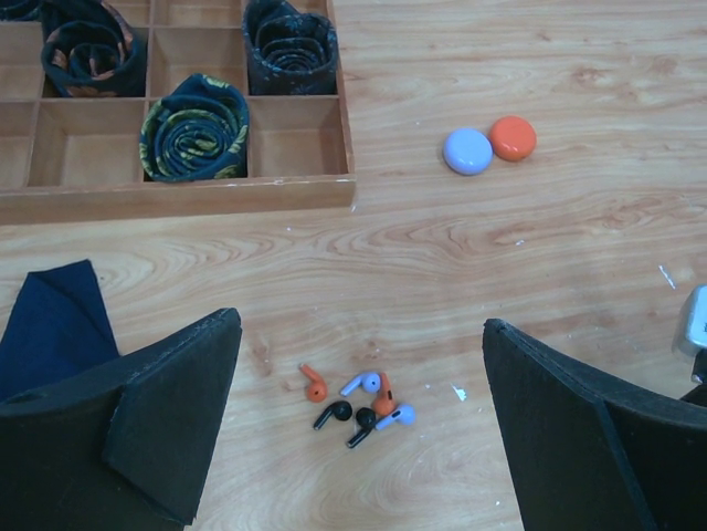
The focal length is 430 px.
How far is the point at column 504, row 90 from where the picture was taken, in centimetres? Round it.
I'd say 49 cm.

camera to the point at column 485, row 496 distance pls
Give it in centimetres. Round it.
Looks like 34 cm.

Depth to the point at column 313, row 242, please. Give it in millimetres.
Its depth is about 393 mm.

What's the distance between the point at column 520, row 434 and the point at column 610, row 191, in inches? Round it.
Best guess: 17 in.

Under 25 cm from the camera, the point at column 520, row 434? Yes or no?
yes

